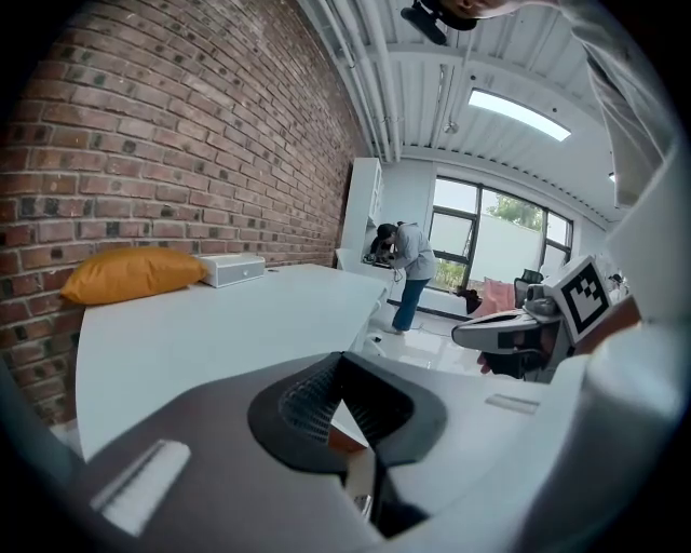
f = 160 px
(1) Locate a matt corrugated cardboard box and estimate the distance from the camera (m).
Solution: I can't find the matt corrugated cardboard box in this picture.
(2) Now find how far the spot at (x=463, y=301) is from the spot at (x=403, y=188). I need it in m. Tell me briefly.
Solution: ~2.28 m
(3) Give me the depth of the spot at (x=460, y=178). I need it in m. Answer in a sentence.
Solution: The camera is 2.45 m from the spot at (x=460, y=178).
